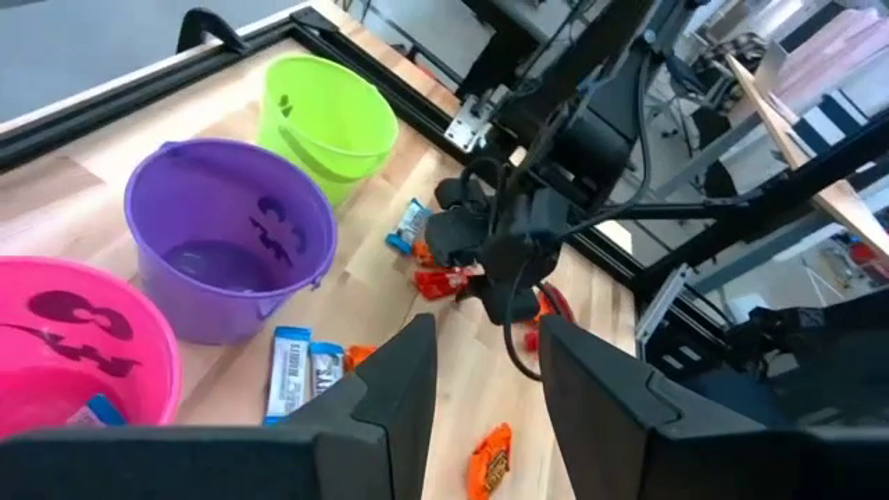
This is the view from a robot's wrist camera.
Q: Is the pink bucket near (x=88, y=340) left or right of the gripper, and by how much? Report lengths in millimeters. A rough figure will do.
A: left: 251
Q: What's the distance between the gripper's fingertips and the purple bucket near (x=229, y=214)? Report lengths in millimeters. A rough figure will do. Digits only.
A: 375
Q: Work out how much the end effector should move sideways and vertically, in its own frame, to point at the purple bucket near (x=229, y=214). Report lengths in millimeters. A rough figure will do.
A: left: 213; down: 52
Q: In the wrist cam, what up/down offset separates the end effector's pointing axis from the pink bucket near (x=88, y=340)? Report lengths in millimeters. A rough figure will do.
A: down: 100
